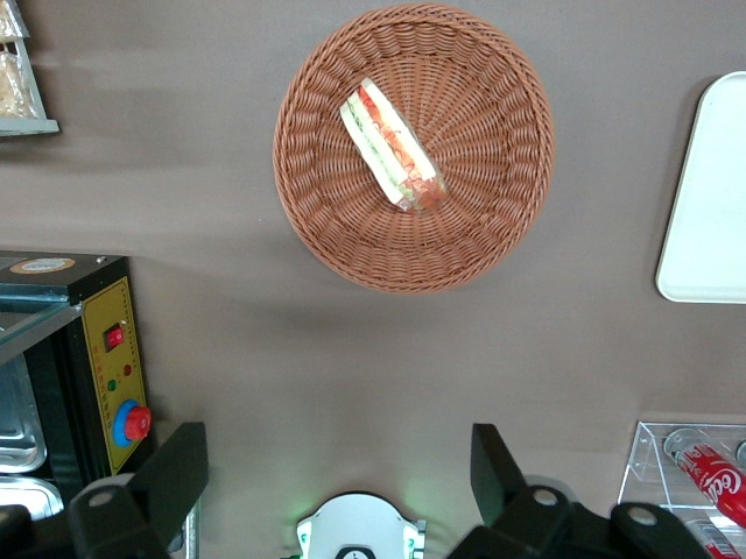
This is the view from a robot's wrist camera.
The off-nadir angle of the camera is 19 deg.
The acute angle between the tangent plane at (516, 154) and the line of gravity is 32 deg.
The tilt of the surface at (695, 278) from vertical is 89 deg.
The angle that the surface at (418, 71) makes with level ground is 1 deg.
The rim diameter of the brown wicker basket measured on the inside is 27.4 cm.
